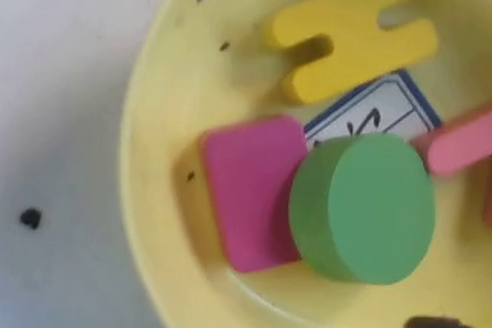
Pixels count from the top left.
the green disc, width
(Unit: cm) Tell me briefly.
=> Measured across, the green disc comes to 3.3 cm.
Guess how far the green disc is from the lens. (Unit: cm) Tell me briefly.
=> The distance from the camera to the green disc is 20.8 cm.
